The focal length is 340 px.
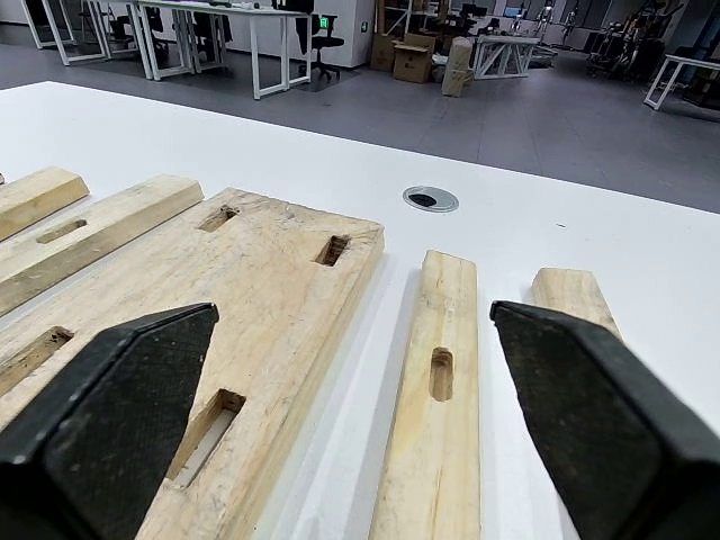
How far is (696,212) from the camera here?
15.17 inches

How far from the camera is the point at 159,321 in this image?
74 millimetres

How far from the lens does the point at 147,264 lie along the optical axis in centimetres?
19.8

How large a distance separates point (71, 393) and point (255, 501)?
0.09 metres

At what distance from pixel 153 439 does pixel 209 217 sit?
0.673 ft

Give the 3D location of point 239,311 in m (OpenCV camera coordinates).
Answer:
(-0.061, 0.010, 0.176)

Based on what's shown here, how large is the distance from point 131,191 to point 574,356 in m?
0.32

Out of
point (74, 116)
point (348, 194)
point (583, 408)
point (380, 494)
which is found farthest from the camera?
point (74, 116)

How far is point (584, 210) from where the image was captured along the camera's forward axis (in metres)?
0.36

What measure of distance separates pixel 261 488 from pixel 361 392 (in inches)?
2.57

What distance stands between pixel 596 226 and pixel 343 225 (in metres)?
0.26

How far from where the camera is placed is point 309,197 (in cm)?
33.6

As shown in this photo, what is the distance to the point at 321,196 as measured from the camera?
0.34 metres

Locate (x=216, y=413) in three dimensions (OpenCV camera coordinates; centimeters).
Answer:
(-5.8, 5.1, 14.2)

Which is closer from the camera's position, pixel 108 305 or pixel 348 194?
pixel 108 305

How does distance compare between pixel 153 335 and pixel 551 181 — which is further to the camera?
pixel 551 181

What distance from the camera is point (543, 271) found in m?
0.24

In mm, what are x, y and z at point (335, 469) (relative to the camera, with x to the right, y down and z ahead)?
(-9, 76, 146)

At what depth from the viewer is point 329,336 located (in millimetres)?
174

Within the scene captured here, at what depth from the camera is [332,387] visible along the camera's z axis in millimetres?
176

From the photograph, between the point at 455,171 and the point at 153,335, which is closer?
the point at 153,335

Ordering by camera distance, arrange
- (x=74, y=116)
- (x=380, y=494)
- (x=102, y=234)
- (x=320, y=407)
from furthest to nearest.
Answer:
(x=74, y=116) → (x=102, y=234) → (x=320, y=407) → (x=380, y=494)

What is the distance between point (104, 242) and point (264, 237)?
109 mm
